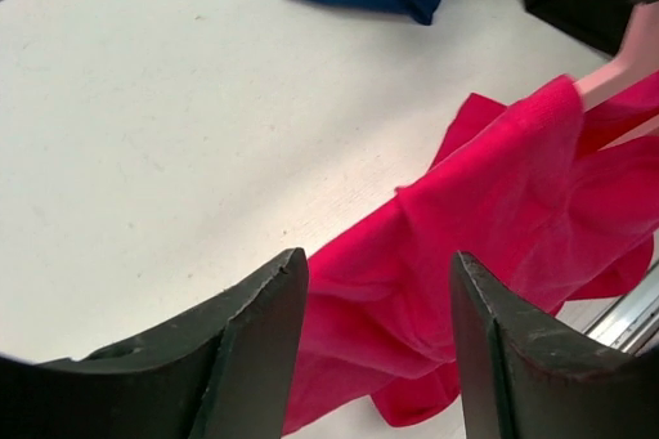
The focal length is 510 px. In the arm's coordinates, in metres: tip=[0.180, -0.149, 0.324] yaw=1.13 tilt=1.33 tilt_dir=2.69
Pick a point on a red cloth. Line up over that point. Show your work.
Red cloth: pixel (560, 214)
Going straight down, the gripper lands at: (377, 315)
Error right in the image ≈ 0.083 m
Error up in the image ≈ 0.046 m
Image right, in the arm's axes = (cos(yaw), sin(yaw)) = (cos(1.13), sin(1.13)) = (0.427, 0.904)
Image up, in the arm's axes = (-sin(yaw), cos(yaw)) = (-0.904, 0.427)
Move = error right × image right + error up × image up = 0.083 × (0.427, 0.904) + 0.046 × (-0.904, 0.427) = (-0.006, 0.095) m
Target = tip + move = (0.180, -0.149) + (-0.006, 0.095) = (0.174, -0.054) m
Length of the move = √((-0.006)² + 0.095²) = 0.095 m
Lined up to begin with (within 0.02 m)? 0.095 ≥ 0.02, so no
